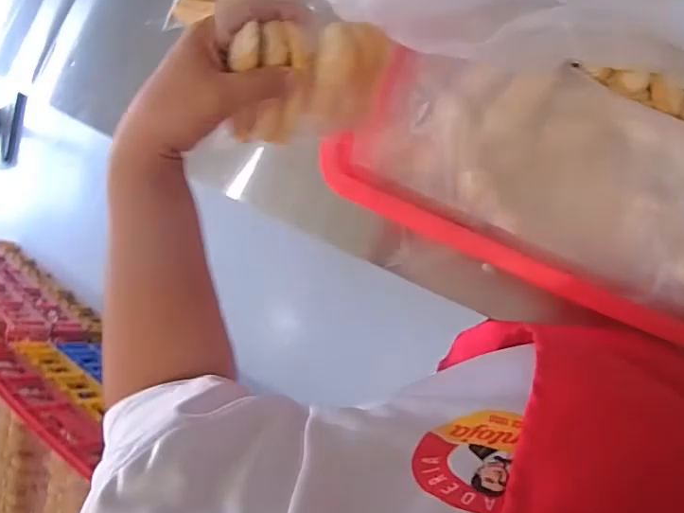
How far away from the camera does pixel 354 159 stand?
480 mm

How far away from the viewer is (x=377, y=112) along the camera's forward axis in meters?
0.467

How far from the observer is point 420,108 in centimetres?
45.6

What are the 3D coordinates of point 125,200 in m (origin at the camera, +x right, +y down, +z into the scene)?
(-0.135, -0.034, 0.342)

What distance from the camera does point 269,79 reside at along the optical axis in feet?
1.056

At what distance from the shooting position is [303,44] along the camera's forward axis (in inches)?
12.92

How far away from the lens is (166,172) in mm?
345

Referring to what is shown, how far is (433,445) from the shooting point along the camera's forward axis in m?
0.230

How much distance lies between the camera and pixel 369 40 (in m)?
0.325

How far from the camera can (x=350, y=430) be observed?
0.747 ft
